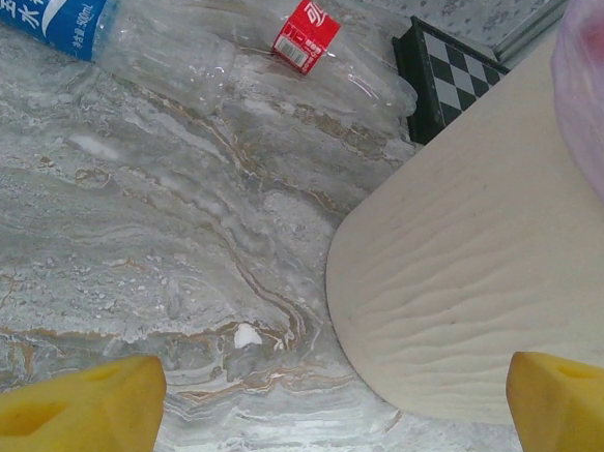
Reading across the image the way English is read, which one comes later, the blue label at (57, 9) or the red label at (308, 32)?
the red label
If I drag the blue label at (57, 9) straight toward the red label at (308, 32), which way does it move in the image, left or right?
right
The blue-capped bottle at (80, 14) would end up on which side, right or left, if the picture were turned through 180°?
right
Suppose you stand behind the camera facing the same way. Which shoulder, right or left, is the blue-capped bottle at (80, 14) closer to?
left
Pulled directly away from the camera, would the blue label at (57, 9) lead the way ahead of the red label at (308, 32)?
no
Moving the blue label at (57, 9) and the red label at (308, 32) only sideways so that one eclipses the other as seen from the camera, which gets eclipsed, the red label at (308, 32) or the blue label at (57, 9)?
the red label
